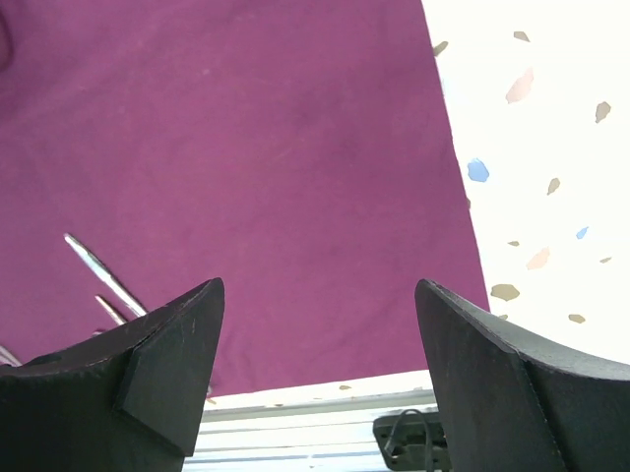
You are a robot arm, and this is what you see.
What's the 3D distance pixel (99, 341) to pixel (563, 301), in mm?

302 mm

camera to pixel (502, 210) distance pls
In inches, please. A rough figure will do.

10 in

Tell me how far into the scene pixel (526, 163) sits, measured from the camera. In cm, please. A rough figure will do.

24 cm

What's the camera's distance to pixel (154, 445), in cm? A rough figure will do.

9 cm

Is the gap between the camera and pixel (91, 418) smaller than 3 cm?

no

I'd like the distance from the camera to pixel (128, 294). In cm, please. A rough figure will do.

35 cm

